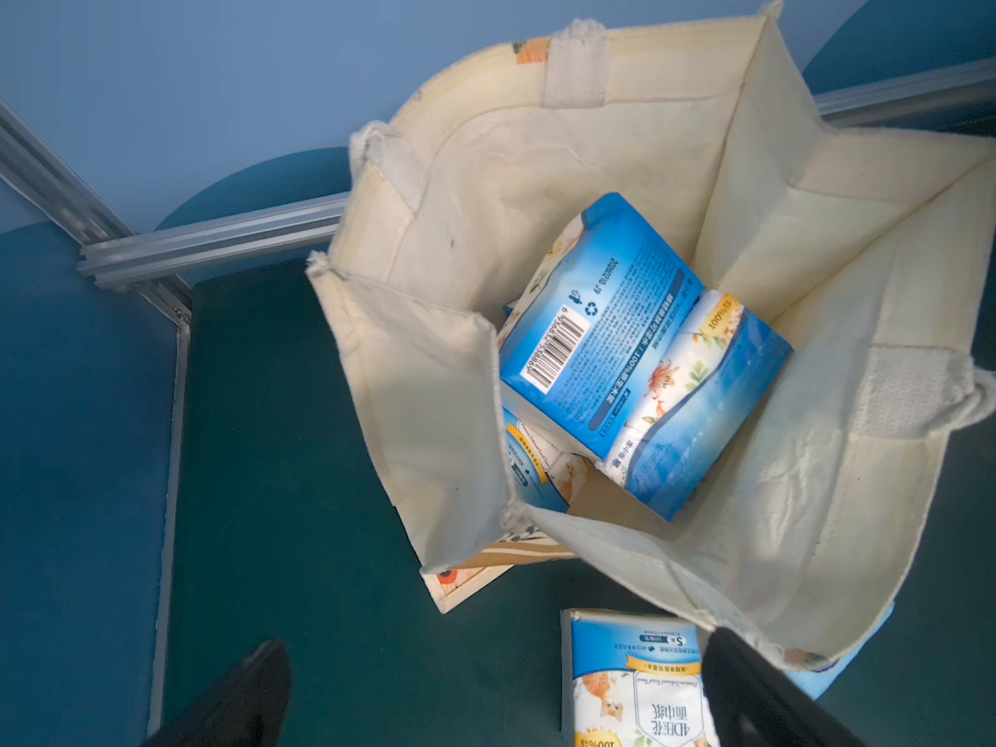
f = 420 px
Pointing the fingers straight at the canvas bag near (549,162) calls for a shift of 35 mm right and 90 mm up.
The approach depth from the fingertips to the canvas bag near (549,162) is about 230 mm.
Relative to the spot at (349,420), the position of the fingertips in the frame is lower.
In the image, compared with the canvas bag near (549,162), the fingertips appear lower.
